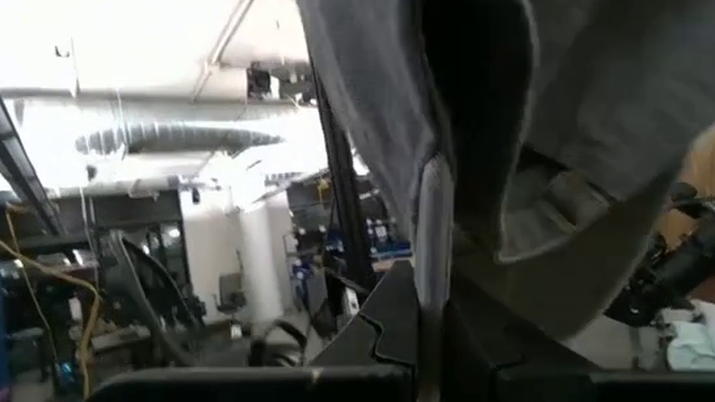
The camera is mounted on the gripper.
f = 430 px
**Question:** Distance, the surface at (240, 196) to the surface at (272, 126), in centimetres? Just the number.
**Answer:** 74.9

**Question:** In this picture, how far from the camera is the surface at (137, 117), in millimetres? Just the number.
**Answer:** 3814

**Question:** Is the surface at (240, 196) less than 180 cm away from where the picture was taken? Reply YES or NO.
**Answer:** NO.

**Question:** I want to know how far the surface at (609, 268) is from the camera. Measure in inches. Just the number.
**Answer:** 6.0

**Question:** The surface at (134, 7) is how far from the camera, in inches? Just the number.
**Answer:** 113.5

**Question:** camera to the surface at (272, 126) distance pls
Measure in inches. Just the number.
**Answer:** 166.3

